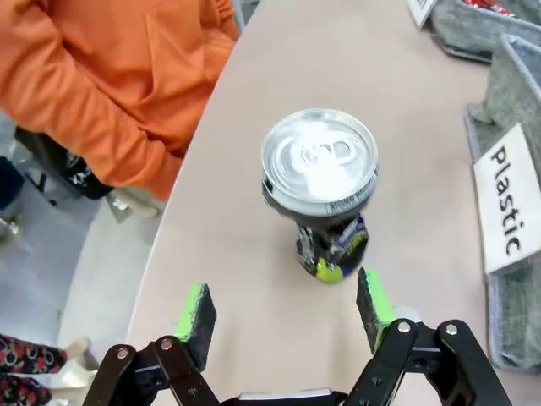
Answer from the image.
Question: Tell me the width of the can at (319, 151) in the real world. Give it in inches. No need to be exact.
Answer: 2 inches

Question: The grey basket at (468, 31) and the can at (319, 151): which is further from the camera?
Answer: the grey basket

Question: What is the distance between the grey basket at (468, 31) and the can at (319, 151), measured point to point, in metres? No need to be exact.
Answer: 0.35 metres

